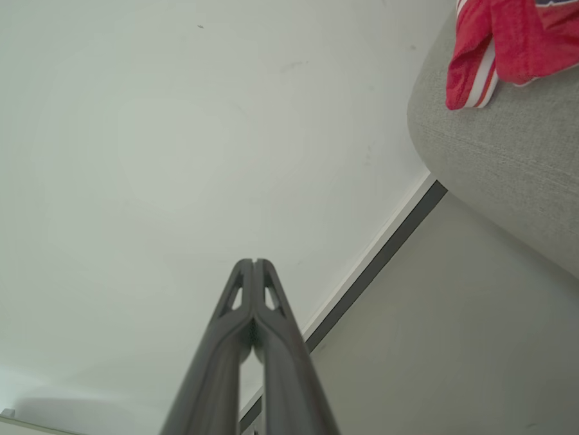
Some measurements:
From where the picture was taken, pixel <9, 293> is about 62.4 centimetres away.
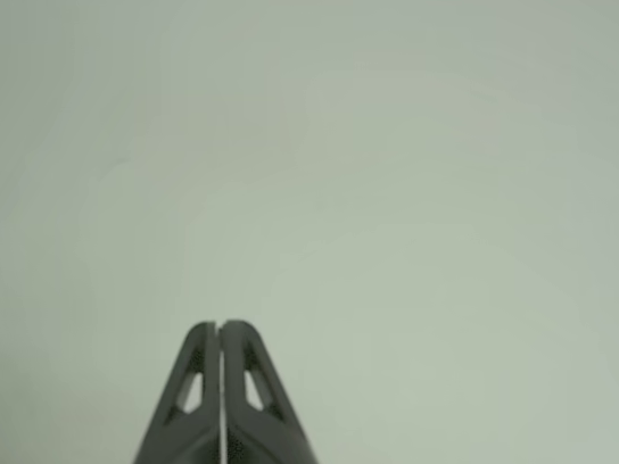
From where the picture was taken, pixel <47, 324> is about 67.3 centimetres away.
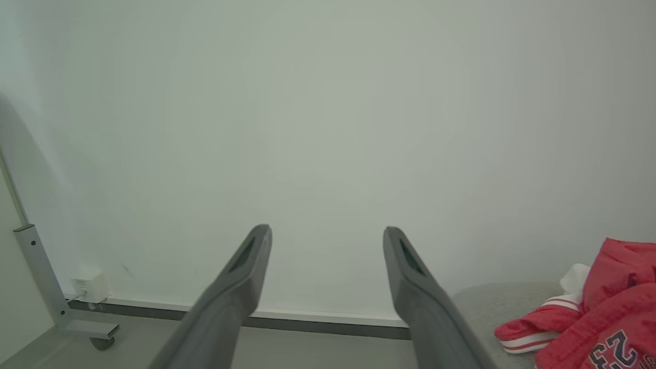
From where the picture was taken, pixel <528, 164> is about 56.3 centimetres away.
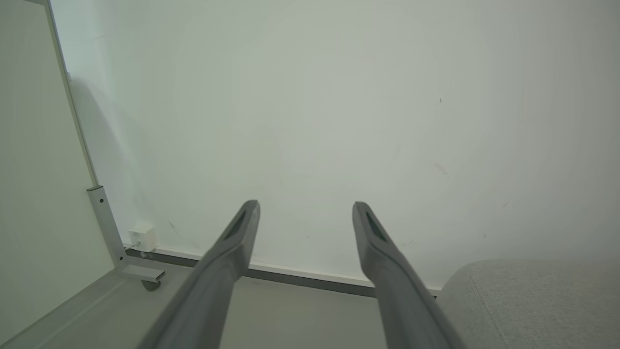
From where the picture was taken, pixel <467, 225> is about 58.4 centimetres away.
